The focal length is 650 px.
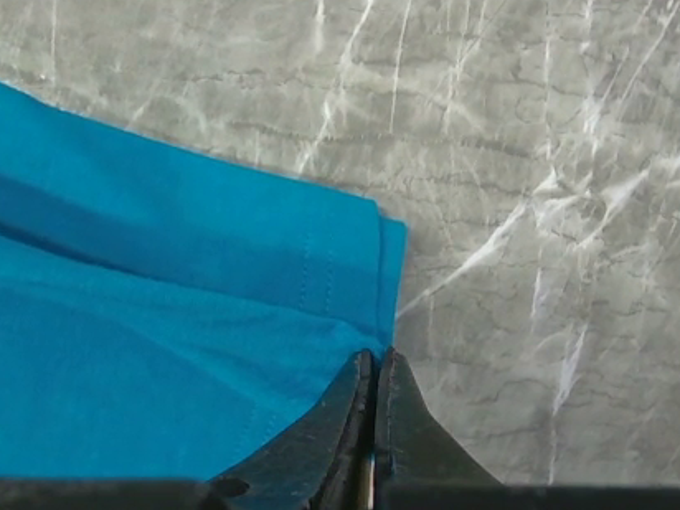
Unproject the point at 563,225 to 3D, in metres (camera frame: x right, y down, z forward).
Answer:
(0.075, -0.010, 0.212)

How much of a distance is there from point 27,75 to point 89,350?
0.260 feet

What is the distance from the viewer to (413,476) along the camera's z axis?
79 millimetres

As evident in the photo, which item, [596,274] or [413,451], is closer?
[413,451]

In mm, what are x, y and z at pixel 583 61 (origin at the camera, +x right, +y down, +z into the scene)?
(80, -64, 210)

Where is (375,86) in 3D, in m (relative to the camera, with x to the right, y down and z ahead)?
(0.011, -0.052, 0.203)

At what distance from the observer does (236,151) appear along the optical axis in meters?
0.199

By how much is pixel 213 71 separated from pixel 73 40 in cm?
3.9

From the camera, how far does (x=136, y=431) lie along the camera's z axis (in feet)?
0.649

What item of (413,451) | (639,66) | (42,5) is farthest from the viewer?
(639,66)

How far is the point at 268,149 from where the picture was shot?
0.200 metres

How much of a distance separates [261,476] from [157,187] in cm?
12.9

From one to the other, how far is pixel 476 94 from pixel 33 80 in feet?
0.425

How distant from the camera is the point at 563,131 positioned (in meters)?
0.210

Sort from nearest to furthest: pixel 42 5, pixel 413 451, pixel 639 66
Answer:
pixel 413 451 → pixel 42 5 → pixel 639 66

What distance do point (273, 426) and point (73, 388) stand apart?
5.9cm

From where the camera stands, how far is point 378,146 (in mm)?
203

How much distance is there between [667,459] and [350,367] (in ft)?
0.499

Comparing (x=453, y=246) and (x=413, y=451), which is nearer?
(x=413, y=451)

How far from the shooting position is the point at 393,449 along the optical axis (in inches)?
3.46

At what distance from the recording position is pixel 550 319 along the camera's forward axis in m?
0.212

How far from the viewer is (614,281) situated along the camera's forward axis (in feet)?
0.704
